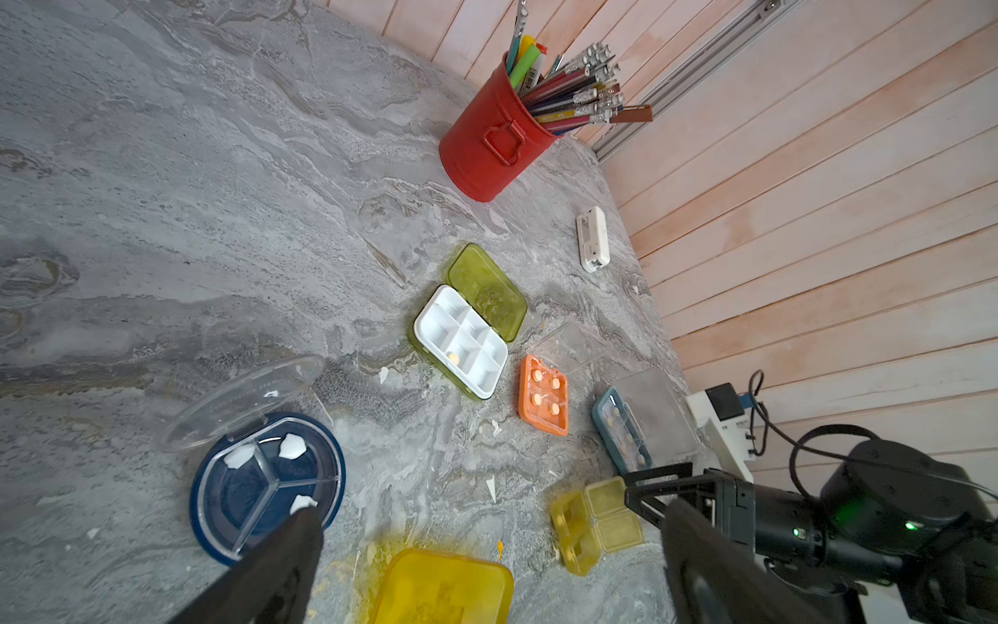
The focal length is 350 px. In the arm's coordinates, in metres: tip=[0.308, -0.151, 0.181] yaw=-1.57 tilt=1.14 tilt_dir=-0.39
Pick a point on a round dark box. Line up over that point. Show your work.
Round dark box: at (267, 486)
Where the gripper would land: (311, 529)
Error right in the picture ≈ -0.031 m
Error up in the picture ≈ 0.019 m
Picture right, in the arm's axes = (cos(yaw), sin(yaw)) = (cos(-1.57), sin(-1.57)) = (0.001, -1.000)
Picture up, in the arm's axes = (-sin(yaw), cos(yaw)) = (1.000, 0.001)
Move = error right × picture right + error up × picture up = -0.031 × (0.001, -1.000) + 0.019 × (1.000, 0.001) = (0.019, 0.031) m
Goal = tip + move = (0.308, -0.151) + (0.019, 0.031) = (0.327, -0.120) m
Length of the move = √(0.019² + 0.031²) = 0.036 m
Lined up already (within 0.02 m)? 0.036 ≥ 0.02, so no
